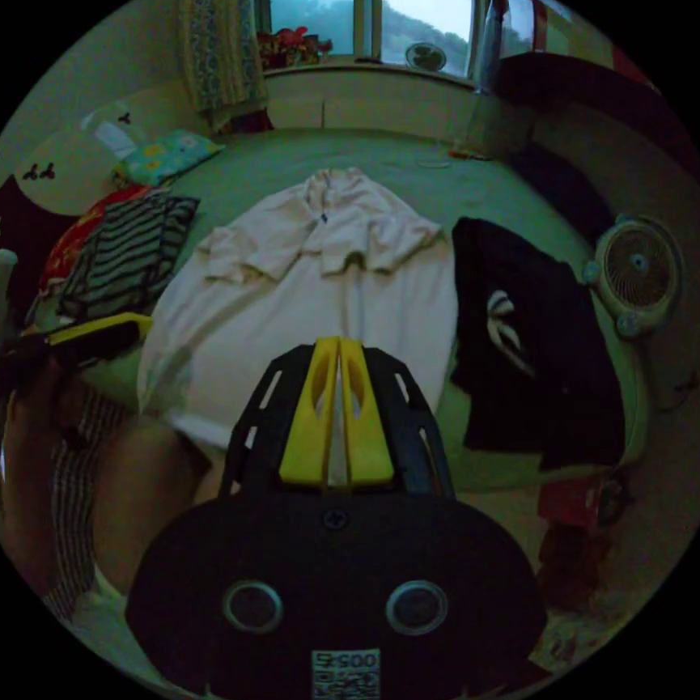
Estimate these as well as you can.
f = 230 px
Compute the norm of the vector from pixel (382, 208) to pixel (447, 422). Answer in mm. About 527 millimeters
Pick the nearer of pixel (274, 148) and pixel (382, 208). Pixel (382, 208)
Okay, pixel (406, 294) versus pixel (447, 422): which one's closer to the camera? Pixel (447, 422)
